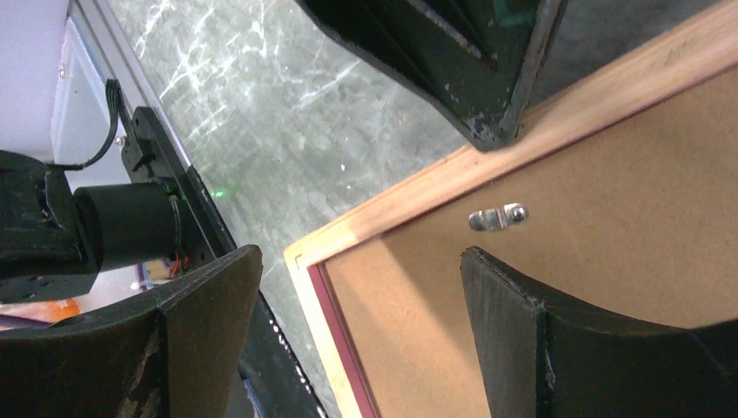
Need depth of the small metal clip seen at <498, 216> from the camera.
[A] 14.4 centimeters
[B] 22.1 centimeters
[A] 14.4 centimeters
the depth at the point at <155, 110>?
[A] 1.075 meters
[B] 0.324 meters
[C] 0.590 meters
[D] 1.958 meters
[B] 0.324 meters
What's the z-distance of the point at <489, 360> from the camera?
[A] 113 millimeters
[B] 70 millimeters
[A] 113 millimeters
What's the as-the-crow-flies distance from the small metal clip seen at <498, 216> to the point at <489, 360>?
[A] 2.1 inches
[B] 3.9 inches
[A] 2.1 inches
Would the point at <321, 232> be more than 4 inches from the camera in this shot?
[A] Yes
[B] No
[A] Yes
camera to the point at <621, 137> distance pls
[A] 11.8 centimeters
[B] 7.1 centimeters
[A] 11.8 centimeters
